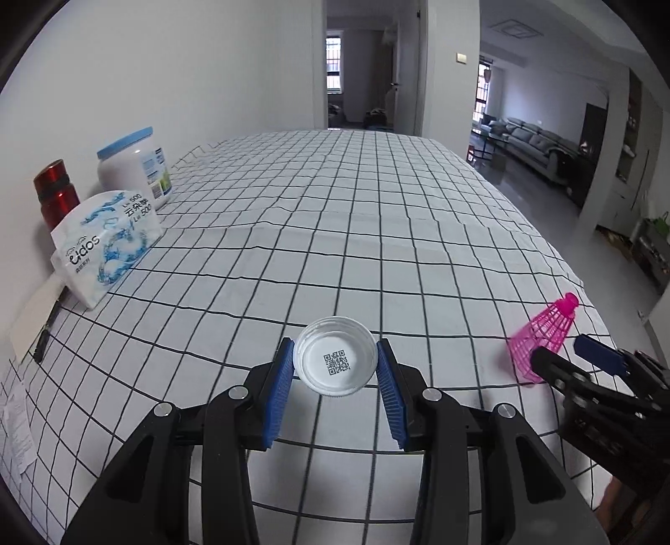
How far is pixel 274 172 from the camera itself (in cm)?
48.1

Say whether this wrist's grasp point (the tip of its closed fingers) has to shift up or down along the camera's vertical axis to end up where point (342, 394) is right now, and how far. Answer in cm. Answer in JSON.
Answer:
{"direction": "down", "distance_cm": 1.9}

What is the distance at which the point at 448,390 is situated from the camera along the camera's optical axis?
16.2 cm

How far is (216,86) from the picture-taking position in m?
0.70

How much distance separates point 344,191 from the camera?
15.62 inches

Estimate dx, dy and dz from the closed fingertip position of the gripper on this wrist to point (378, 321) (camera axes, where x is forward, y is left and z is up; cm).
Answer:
(8.0, -3.6, 0.1)

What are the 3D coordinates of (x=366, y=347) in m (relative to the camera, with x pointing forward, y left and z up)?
(0.129, -0.016, -0.034)

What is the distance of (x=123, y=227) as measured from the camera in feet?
0.78

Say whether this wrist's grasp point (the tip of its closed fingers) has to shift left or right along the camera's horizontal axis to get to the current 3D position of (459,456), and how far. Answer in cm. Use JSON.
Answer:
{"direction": "right", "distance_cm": 3.2}

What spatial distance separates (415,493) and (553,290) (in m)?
0.27

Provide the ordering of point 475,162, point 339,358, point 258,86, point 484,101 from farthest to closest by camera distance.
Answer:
1. point 484,101
2. point 475,162
3. point 258,86
4. point 339,358

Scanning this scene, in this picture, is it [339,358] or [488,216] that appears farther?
[488,216]

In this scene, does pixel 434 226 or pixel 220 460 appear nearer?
pixel 220 460

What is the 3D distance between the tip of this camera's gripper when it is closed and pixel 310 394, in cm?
5.6

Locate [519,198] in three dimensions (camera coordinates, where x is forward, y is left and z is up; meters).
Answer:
(2.316, -2.125, 0.949)

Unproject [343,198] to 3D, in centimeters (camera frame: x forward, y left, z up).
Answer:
(37.8, -1.1, 12.4)

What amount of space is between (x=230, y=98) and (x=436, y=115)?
1.55m

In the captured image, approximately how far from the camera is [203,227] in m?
0.33

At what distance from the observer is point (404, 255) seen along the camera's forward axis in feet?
0.90

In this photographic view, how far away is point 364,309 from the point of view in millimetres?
220

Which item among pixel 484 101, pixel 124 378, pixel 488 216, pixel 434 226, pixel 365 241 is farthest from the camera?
pixel 484 101

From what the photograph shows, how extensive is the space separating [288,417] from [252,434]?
101mm

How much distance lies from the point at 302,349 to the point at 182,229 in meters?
0.31

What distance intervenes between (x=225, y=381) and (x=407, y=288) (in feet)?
0.59

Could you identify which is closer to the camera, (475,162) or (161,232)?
(161,232)

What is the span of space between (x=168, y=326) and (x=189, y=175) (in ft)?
1.59

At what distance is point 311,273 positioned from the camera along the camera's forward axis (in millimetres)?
253
